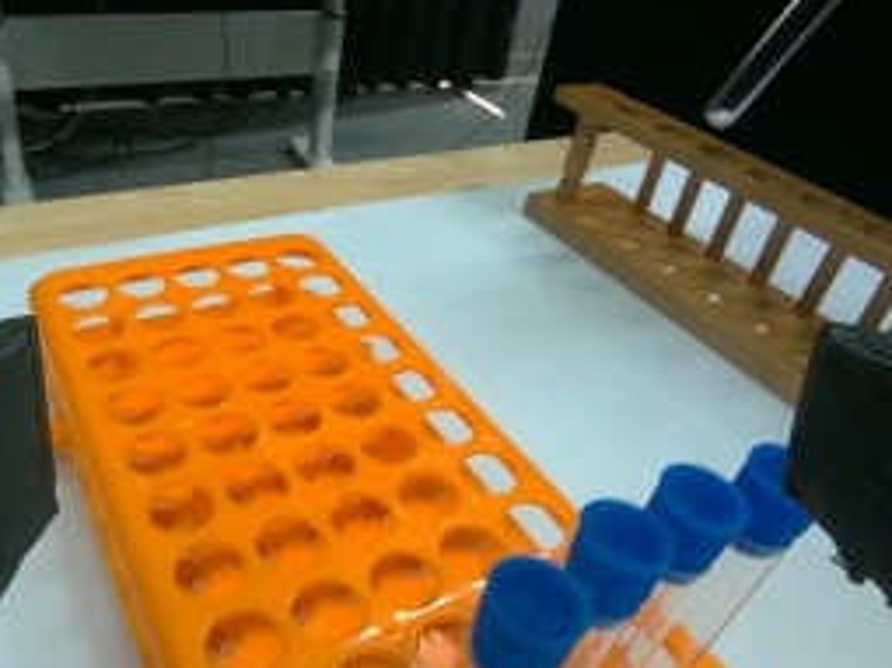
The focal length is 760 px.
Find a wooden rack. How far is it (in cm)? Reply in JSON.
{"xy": [718, 299], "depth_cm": 41.2}
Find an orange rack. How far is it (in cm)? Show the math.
Pixel: (313, 494)
Endpoints: (107, 552), (477, 413)
Span in pixels = √((477 − 107)² + (552 − 413)²) = 395 px
Physical span ≈ 12.3 cm
Depth = focal length × physical span ÷ span in pixels = 760 × 12.3 ÷ 395 = 23.7 cm
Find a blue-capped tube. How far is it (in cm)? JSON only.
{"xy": [529, 624], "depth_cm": 11.6}
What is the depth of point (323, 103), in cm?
191.5
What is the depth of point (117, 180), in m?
1.832
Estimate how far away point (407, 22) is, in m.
2.491
